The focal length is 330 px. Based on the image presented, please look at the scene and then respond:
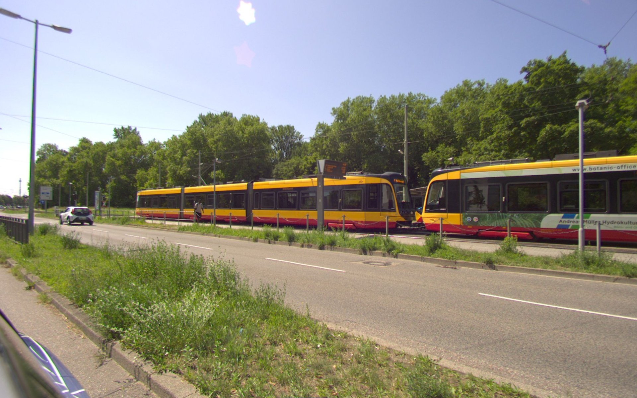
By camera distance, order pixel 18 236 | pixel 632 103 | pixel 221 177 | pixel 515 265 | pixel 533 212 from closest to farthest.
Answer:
pixel 515 265, pixel 18 236, pixel 533 212, pixel 632 103, pixel 221 177

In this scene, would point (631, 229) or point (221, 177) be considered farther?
point (221, 177)

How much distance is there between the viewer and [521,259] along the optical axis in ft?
28.9

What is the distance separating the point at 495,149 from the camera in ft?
125

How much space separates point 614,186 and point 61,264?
686 inches

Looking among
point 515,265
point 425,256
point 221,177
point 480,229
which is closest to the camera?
point 515,265

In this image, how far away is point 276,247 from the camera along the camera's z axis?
43.8 ft

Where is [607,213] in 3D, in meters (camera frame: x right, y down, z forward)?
(10.83, 0.55, 12.18)

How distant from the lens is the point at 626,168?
11.9 m

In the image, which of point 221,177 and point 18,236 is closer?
point 18,236

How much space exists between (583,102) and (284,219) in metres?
17.9

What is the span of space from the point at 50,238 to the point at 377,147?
55.4 meters

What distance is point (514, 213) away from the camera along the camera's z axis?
14040 millimetres

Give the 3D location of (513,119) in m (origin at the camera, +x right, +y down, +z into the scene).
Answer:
(20.78, -7.94, 34.42)

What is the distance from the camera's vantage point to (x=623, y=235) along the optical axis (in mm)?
11934

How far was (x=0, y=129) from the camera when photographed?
31434 mm

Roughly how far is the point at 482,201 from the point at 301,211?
1120cm

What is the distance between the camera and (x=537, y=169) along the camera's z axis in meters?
13.6

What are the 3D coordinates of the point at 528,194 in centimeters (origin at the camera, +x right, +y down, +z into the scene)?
(898, -16, 1382)

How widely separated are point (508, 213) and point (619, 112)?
1232 inches

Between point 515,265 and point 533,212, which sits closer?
point 515,265

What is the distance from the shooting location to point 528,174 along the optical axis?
45.3ft

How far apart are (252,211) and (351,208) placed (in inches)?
316
